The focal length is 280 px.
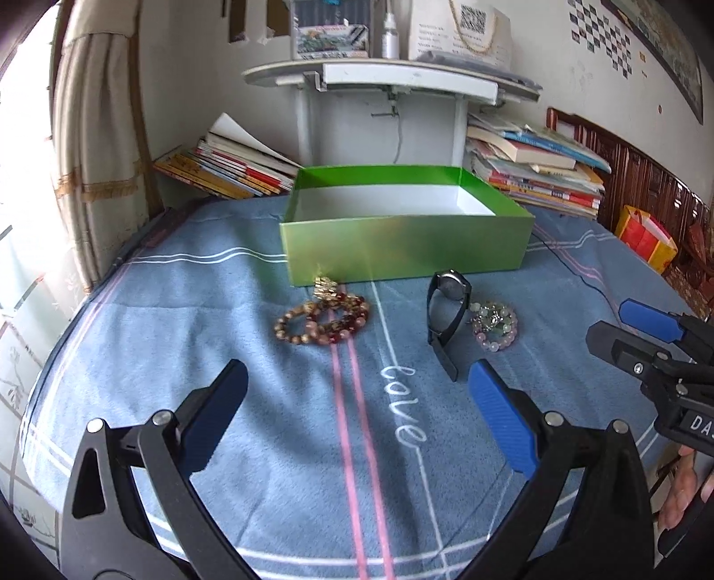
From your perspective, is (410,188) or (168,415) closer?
(168,415)

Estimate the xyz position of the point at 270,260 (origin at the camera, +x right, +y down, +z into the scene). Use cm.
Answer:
(-10.4, -2.8, 32.0)

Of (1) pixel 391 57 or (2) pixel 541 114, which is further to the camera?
(2) pixel 541 114

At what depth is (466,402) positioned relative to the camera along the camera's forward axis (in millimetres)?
173

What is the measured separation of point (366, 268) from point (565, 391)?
0.224m

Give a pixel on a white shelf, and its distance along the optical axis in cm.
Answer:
(388, 78), 27.9 cm

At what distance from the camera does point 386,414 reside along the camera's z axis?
17.0 cm

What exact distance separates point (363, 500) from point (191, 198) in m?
0.613

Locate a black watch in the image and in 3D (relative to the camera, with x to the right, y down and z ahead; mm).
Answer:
(446, 312), at (85, 28, 248)

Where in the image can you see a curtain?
(99, 146)

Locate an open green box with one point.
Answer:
(406, 249)

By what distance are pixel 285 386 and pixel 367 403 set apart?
2.37 inches

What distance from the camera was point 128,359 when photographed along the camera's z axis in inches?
7.54

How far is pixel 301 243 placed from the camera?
9.78 inches

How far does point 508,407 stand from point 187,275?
13.72 inches

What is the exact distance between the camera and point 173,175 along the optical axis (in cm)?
41.7

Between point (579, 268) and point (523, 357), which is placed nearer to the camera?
point (523, 357)

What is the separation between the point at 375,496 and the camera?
0.124 metres

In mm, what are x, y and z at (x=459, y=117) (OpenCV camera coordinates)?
(228, -368, 498)

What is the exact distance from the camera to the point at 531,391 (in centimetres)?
17.3

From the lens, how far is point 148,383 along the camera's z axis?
0.574 ft
